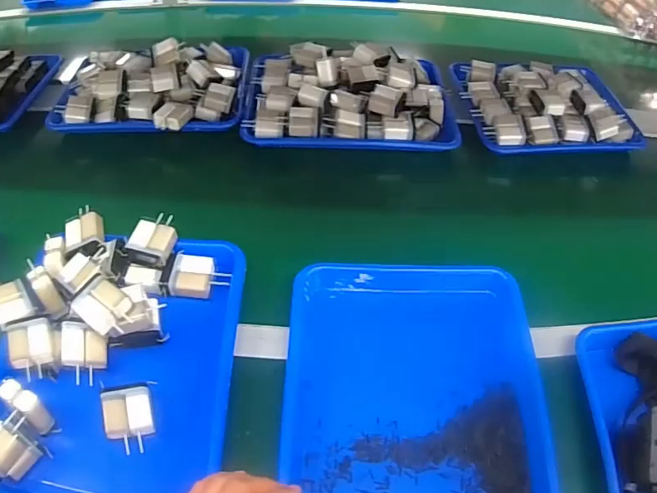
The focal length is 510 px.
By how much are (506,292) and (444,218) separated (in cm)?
25.9

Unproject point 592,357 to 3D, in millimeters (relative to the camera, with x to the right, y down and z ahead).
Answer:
(281, 127, 487)

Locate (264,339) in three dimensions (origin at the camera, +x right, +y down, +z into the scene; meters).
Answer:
(-0.064, 0.095, 0.513)

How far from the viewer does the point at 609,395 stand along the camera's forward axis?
1.493 feet

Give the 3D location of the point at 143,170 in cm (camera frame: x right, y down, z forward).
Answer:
(-29.8, -11.8, 78.0)

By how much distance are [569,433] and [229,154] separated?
1.985ft

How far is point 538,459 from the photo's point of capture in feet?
1.379

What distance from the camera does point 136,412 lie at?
1.411 feet

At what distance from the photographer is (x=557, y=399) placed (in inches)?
19.82

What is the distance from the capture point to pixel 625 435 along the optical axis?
1.403 feet

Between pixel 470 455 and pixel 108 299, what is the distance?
0.370 metres

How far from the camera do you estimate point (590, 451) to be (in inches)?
17.05

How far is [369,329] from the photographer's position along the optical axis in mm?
531

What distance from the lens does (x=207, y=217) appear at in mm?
814

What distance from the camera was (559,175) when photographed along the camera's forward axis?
77.5cm
